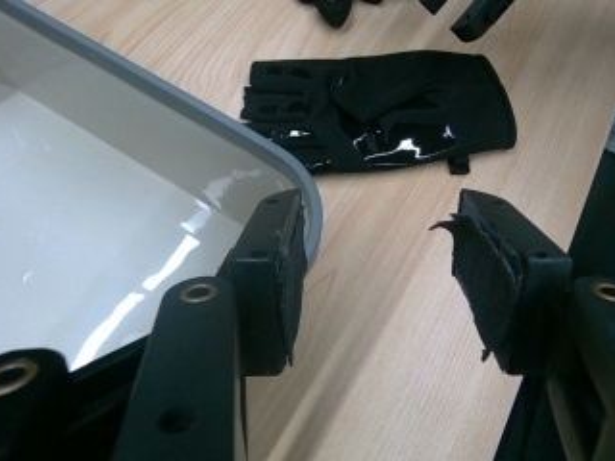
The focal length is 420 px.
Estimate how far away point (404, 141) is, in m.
0.277
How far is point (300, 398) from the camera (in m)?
0.219
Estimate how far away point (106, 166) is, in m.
0.253
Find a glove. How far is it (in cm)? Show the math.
Pixel: (404, 110)
Edges: (249, 120), (508, 104)
Span in pixels = √((508 − 249)² + (120 − 104)²) = 259 px
Physical span ≈ 18.1 cm
Distance = focal length × physical span / span in pixels = 420 × 18.1 / 259 = 29.4 cm
